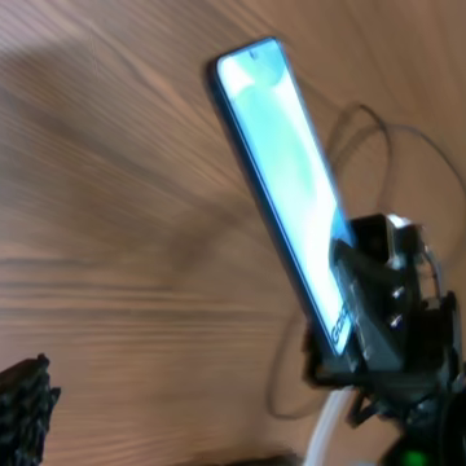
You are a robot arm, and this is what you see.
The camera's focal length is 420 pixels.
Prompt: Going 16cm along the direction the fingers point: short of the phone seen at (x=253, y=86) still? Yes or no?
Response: no

